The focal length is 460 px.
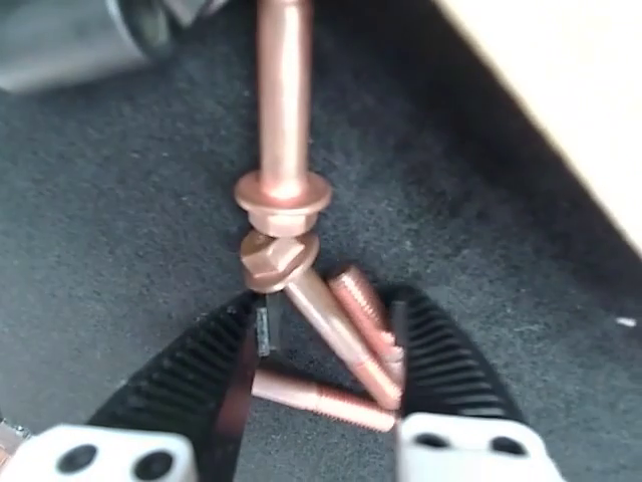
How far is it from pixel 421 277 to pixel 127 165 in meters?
0.09

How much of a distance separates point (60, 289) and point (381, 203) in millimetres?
135

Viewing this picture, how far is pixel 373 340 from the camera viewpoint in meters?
0.12

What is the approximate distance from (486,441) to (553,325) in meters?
0.05

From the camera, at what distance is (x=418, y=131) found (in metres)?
0.10

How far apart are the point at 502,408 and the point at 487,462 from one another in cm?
1.4

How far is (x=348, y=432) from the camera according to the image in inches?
6.13

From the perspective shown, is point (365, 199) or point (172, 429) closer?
point (172, 429)

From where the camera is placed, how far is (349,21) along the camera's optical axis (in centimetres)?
9.3

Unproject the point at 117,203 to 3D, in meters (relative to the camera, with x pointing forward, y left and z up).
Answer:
(0.138, 0.059, 0.009)

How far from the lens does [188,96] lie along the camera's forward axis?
0.11m

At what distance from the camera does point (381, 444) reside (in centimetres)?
15.2

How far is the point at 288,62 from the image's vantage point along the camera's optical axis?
0.287 feet

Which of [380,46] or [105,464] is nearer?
[105,464]

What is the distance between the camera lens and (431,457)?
7.3cm

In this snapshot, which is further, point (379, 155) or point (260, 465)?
point (260, 465)

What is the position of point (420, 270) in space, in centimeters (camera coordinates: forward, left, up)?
(12.0, -2.9, -1.0)

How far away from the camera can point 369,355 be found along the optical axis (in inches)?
4.80

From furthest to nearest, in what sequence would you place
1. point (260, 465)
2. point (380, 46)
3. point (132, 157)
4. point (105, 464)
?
point (260, 465) → point (132, 157) → point (380, 46) → point (105, 464)

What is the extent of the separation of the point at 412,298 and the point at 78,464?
7.8 cm

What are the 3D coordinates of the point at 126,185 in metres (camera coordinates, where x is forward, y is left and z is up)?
(0.132, 0.054, 0.014)

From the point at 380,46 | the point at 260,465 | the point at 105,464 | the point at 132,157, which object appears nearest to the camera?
the point at 105,464
